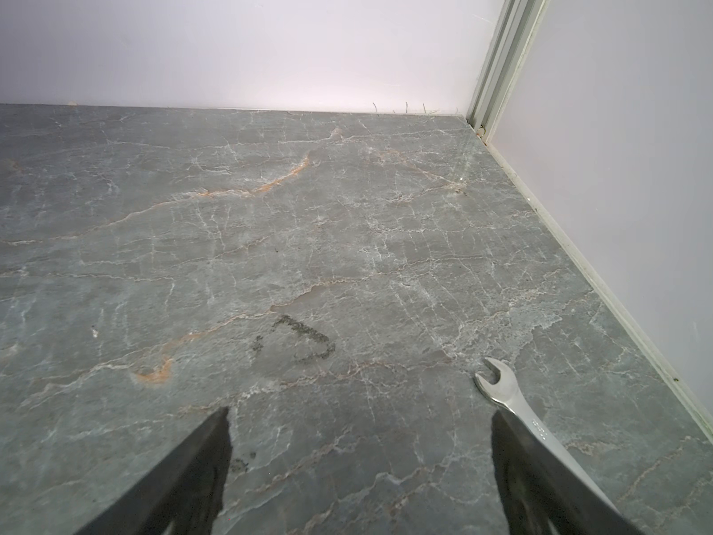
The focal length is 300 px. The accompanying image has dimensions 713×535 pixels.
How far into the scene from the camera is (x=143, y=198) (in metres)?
0.252

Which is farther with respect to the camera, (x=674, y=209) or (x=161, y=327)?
(x=674, y=209)

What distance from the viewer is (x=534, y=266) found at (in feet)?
0.803

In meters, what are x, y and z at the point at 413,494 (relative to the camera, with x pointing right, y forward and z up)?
(0.027, 0.146, -0.101)

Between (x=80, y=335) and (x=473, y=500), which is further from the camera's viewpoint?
(x=80, y=335)

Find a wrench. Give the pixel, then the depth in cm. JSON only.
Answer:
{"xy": [501, 384], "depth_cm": 17.8}

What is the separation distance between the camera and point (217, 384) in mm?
168

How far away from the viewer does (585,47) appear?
0.915 feet

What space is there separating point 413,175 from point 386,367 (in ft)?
0.645

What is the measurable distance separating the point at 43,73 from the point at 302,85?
0.942 feet

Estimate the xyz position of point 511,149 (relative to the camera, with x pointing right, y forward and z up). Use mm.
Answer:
(202, 384, 144)

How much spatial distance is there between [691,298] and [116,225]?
1.440 ft

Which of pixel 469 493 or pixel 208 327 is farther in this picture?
pixel 208 327

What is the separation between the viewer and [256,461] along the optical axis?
0.148m

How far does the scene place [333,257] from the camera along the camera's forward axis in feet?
0.761

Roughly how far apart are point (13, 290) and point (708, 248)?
0.468 meters

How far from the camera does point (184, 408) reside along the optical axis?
0.160m

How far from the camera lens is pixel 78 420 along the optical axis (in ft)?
0.500
